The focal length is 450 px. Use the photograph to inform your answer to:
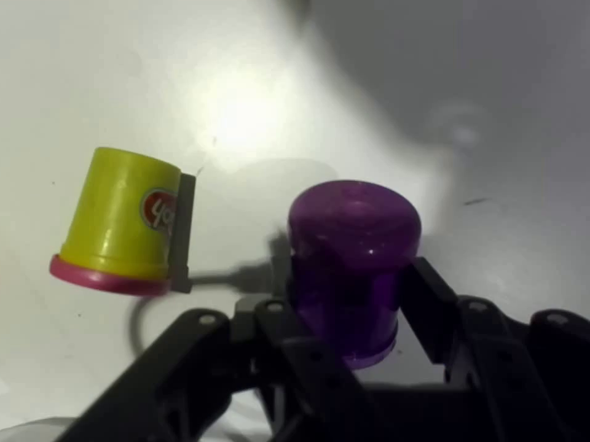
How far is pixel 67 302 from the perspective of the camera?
0.726 ft

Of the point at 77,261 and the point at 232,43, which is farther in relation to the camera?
the point at 232,43

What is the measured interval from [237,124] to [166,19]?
0.195 ft

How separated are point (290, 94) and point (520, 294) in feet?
0.466

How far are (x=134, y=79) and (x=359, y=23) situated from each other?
4.28 inches

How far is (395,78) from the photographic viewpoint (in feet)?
0.690

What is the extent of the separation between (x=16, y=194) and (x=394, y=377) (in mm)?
207

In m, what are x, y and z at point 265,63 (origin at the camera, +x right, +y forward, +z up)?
(-0.014, 0.211, 0.074)

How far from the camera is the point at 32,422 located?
228 millimetres

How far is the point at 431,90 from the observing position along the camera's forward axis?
210mm

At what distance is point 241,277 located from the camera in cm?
21.9

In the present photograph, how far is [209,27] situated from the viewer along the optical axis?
0.210 m

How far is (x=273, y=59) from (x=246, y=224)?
0.079m

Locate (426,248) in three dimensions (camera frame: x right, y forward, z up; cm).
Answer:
(6.2, 21.6, -1.3)

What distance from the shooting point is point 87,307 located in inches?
8.71

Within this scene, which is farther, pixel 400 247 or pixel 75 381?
pixel 75 381

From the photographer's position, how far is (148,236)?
19.2cm

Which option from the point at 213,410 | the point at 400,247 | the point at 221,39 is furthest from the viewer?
the point at 221,39

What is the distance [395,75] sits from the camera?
0.690 feet

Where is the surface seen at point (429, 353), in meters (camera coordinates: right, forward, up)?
(0.042, 0.144, -0.042)

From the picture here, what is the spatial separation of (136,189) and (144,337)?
0.080m

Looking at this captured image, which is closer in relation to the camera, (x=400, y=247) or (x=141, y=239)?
(x=400, y=247)

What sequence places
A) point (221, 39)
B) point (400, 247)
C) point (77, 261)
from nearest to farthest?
point (400, 247)
point (77, 261)
point (221, 39)
